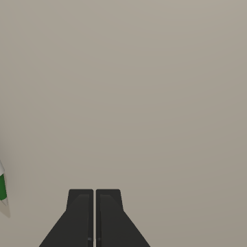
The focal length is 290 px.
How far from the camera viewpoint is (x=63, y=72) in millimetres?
141

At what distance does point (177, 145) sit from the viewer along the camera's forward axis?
15.6 cm

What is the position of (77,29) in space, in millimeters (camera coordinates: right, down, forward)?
(-22, -45, 136)

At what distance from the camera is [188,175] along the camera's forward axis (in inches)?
6.37

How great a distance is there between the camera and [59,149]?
0.504 ft

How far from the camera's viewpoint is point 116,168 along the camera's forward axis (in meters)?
0.16

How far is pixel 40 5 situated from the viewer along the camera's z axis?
5.17 inches

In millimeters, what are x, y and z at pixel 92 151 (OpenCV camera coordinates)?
(-17, 15, 155)

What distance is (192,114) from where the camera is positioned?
0.15 meters

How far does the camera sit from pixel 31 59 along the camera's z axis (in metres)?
0.14

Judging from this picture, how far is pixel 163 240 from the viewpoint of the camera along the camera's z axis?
0.17m

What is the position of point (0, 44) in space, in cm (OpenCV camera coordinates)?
(-6.0, -3.9, 13.6)
